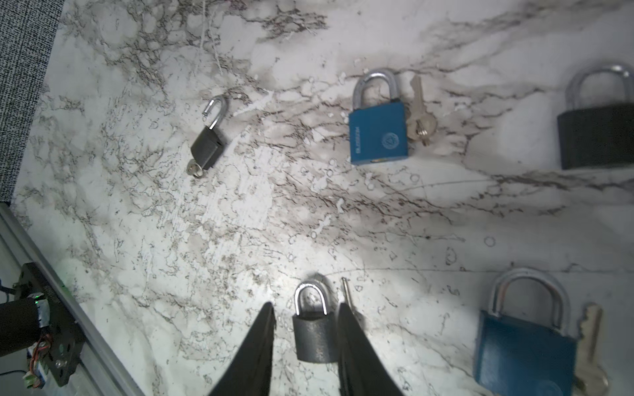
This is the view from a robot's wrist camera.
The thin metal key located at (421, 121) sits 13 cm from the gripper's fingertips.
The lateral move that lines the hand up with the blue padlock located at (377, 122) is 5 cm to the right.
The horizontal and vertical correction to target the grey padlock located at (313, 325) is 1 cm to the right and 6 cm down.
Along the gripper's pointing direction, the blue padlock located at (377, 122) lies ahead of the fingertips by 9 cm.
From the viewpoint of this photo, the grey padlock located at (313, 325) is 16 cm away.
The gripper, to aim squarely at the blue padlock located at (377, 122), must move in the image up.
